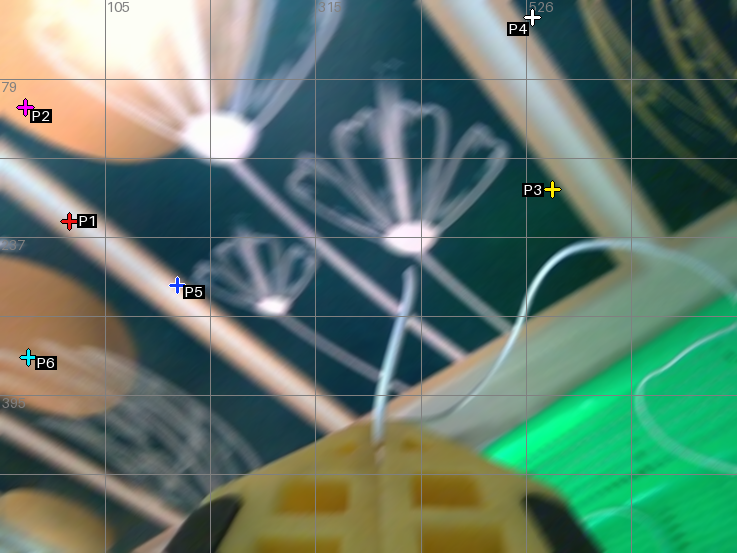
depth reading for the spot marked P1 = 16 in
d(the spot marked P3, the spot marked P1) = 16 in
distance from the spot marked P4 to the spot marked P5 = 14 in
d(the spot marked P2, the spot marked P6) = 11 in
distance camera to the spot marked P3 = 14 in
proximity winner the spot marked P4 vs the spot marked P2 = the spot marked P4
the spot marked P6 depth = 20 in
